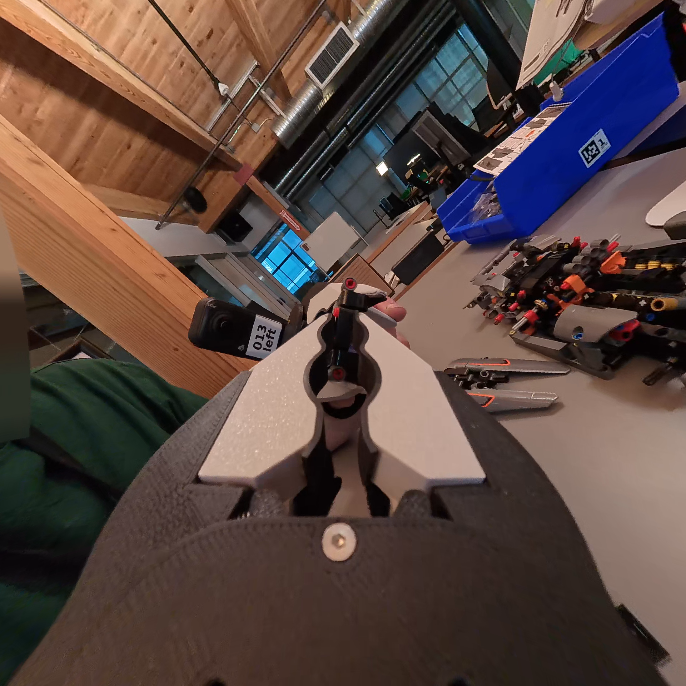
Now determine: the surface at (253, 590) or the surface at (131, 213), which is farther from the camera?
The surface at (131, 213)

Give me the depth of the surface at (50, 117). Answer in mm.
2407 millimetres

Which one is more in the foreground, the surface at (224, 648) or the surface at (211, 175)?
The surface at (224, 648)

